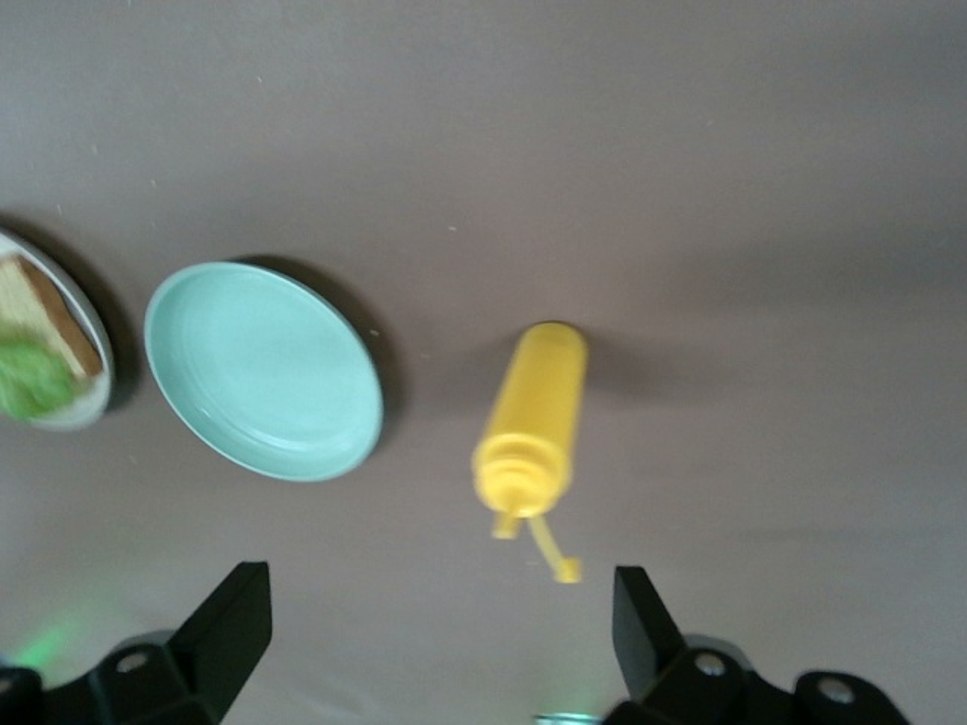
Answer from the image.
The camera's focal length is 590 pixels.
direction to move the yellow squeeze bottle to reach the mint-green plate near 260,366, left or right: left
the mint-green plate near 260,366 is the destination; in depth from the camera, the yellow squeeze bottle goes farther
